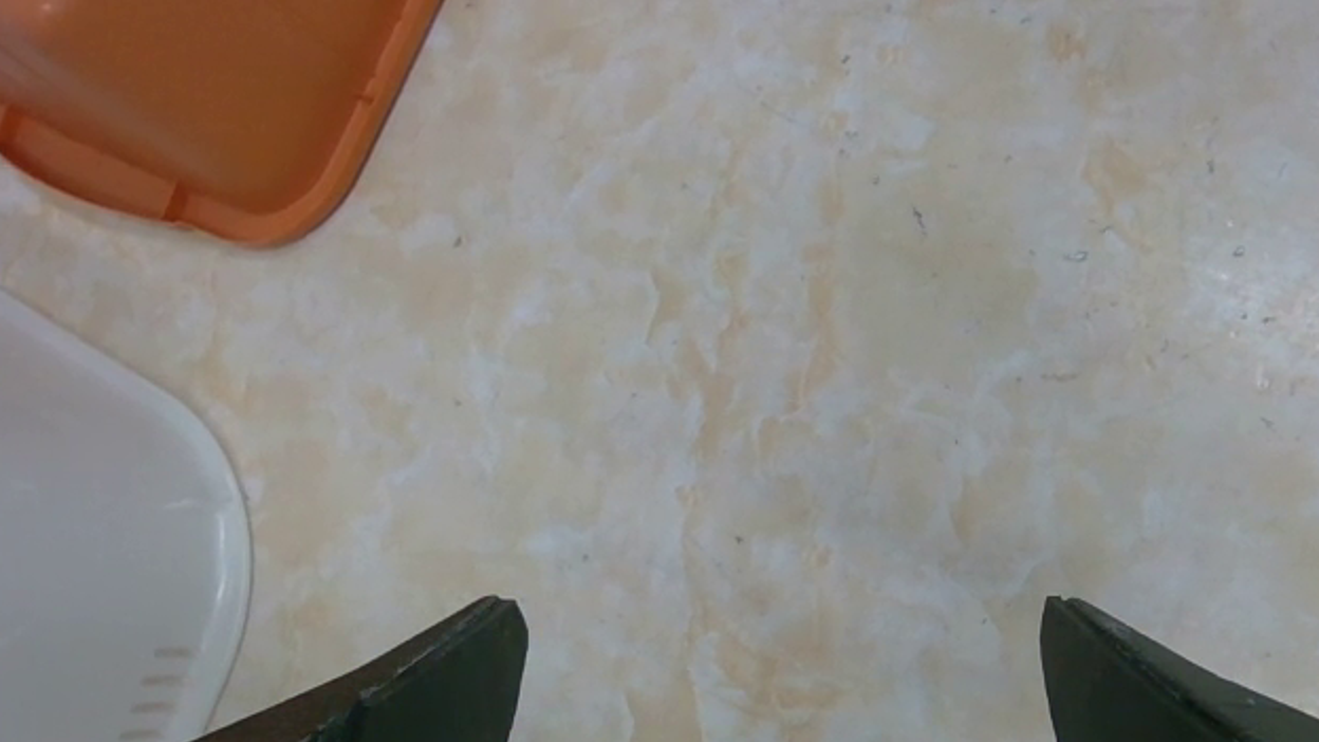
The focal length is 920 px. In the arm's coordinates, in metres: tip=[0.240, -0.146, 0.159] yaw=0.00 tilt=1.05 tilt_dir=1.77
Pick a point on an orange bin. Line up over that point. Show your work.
Orange bin: pixel (193, 108)
Spot straight below the gripper: (927, 633)
Offset right in the image: about -0.251 m
Offset up in the image: about 0.187 m
Image right, in the arm's axes = (cos(yaw), sin(yaw)) = (cos(0.00), sin(0.00)) = (1.000, 0.000)
Image up, in the arm's axes = (-sin(yaw), cos(yaw)) = (0.000, 1.000)
Move = offset right * image right + offset up * image up = -0.251 * (1.000, 0.000) + 0.187 * (0.000, 1.000) = (-0.251, 0.187) m
New position = tip + move = (0.240, -0.146) + (-0.251, 0.187) = (-0.011, 0.041) m
Distance to move = sqrt((-0.251)^2 + 0.187^2) = 0.313 m
Lined up before the move (within 0.02 m)? 0.313 >= 0.02, so no
